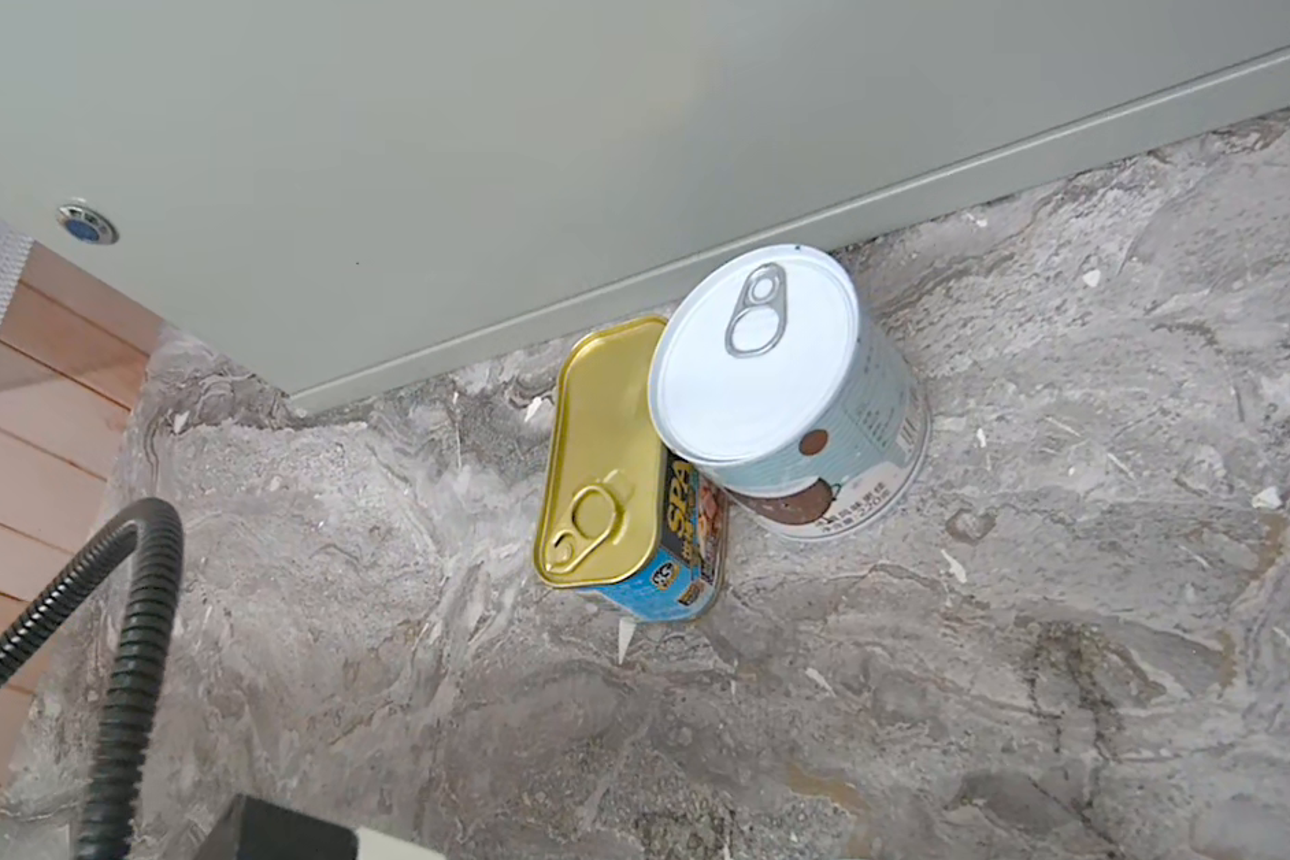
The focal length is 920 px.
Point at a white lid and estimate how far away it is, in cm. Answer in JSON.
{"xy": [762, 333], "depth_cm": 29.7}
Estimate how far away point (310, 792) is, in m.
0.454
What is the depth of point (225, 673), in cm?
54.5
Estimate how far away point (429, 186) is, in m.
0.377
